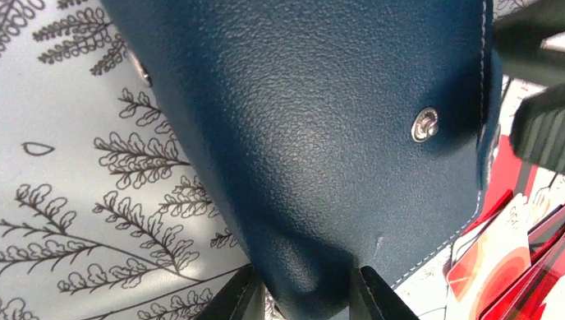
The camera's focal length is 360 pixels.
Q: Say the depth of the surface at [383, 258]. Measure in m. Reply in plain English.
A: That's 0.096 m.
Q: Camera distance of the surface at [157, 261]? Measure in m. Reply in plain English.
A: Roughly 0.082 m from the viewpoint.
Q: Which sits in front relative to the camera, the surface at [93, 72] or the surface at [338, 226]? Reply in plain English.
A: Pretty sure it's the surface at [93, 72].
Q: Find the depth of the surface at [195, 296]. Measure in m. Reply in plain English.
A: The depth is 0.090 m.
